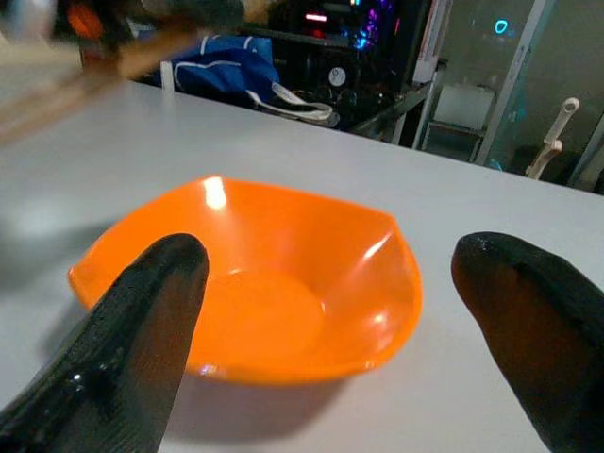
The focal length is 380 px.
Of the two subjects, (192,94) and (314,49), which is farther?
(314,49)

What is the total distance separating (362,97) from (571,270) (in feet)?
3.213

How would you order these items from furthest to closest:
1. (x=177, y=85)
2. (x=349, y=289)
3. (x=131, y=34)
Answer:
(x=177, y=85)
(x=349, y=289)
(x=131, y=34)

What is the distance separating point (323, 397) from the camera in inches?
7.66

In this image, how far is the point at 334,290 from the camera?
0.255 meters

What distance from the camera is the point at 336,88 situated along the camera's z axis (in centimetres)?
96.9

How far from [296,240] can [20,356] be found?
174 mm

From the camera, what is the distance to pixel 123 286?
6.9 cm

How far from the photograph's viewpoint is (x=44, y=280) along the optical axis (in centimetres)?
24.5

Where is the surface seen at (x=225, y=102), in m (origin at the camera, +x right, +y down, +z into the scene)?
(-0.171, -0.264, 0.842)

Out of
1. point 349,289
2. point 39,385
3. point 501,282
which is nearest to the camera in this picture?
point 39,385

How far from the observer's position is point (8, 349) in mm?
198

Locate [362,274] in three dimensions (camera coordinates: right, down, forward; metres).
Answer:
(0.039, 0.034, 0.246)

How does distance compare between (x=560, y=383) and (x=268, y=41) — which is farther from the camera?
(x=268, y=41)

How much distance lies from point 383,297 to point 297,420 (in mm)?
79

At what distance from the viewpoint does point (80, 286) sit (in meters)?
0.169

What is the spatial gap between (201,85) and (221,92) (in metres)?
0.046

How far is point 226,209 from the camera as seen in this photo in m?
0.279

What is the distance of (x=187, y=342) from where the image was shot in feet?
0.286

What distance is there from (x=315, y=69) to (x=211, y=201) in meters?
0.865

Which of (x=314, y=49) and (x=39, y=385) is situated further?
(x=314, y=49)

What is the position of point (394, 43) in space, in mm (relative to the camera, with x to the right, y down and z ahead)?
(267, -511, 1092)

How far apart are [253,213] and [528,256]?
223 millimetres
